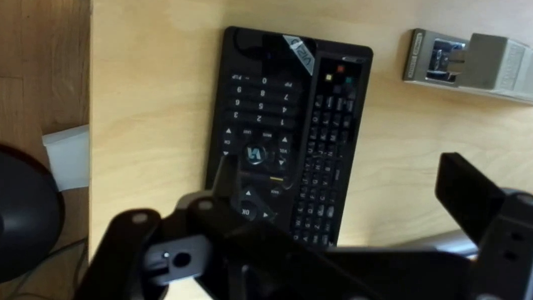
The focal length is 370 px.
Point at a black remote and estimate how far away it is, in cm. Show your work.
Position in the image: (292, 78)
Edges: (212, 127), (354, 149)
Span in pixels = √((354 − 212)² + (149 − 127)²) = 144 px
Physical span ≈ 8.6 cm
Distance = focal length × physical span ÷ span in pixels = 370 × 8.6 ÷ 144 = 22.1 cm
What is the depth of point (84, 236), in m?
0.954
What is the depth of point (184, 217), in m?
0.113
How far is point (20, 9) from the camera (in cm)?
80.9
